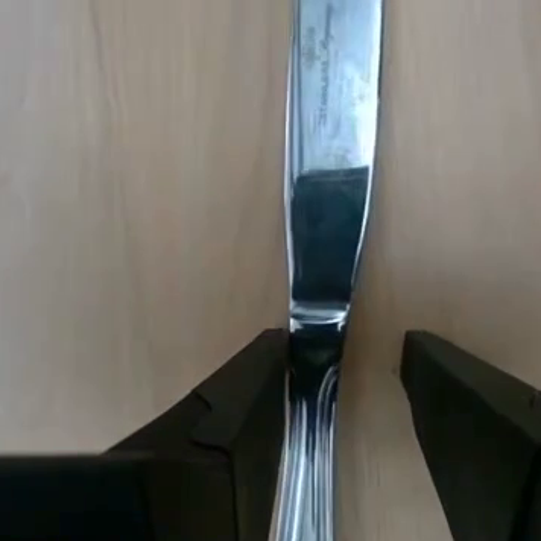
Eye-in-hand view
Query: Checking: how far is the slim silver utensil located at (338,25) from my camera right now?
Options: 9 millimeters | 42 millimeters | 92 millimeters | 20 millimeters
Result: 92 millimeters
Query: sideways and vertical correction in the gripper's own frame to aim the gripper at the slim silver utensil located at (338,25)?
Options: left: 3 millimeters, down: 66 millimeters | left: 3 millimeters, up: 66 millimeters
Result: left: 3 millimeters, up: 66 millimeters
